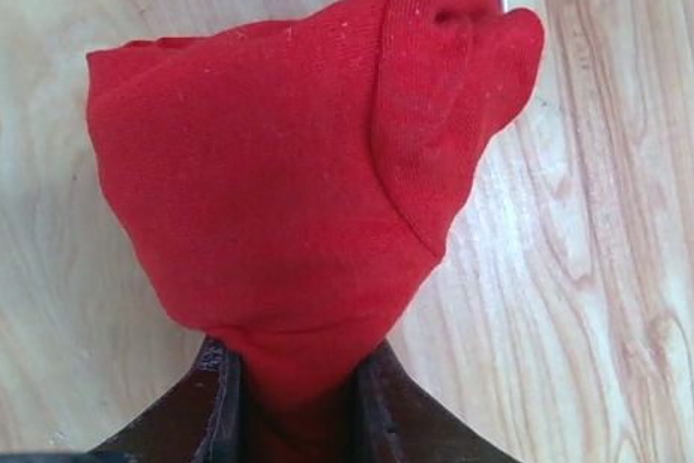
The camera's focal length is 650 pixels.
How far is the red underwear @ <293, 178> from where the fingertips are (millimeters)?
61 millimeters
